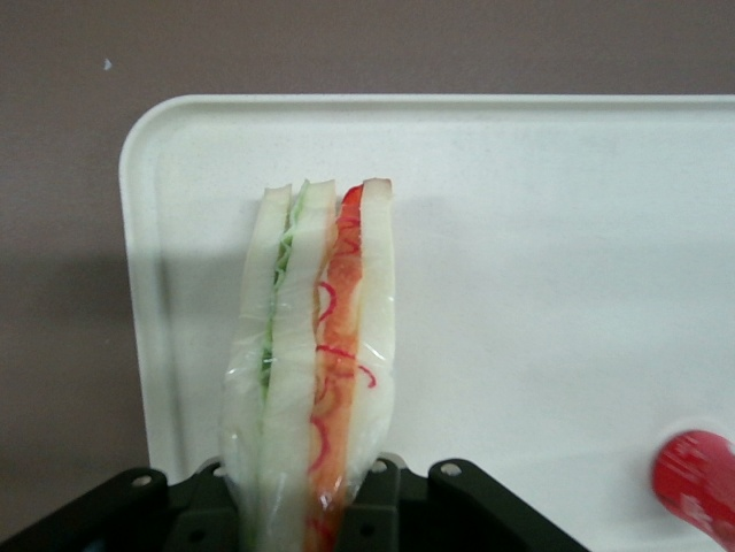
Query: Which is closest to the camera between pixel x=431, y=432 and the wedge seen at x=311, y=368?
A. pixel x=431, y=432
B. the wedge seen at x=311, y=368
Result: B. the wedge seen at x=311, y=368
Query: Say the depth of pixel x=554, y=327.
A. 20 inches
B. 9 inches
Result: B. 9 inches
Query: I want the one farther from the camera, pixel x=267, y=330 or pixel x=575, y=459.
A. pixel x=575, y=459
B. pixel x=267, y=330
Result: A. pixel x=575, y=459
Query: What's the z-distance of pixel x=598, y=183 from the camera?
A. 2 inches
B. 5 inches
C. 18 inches
D. 9 inches
Result: D. 9 inches
Query: Let me know the depth of pixel x=211, y=275.
A. 5 inches
B. 8 inches
Result: B. 8 inches
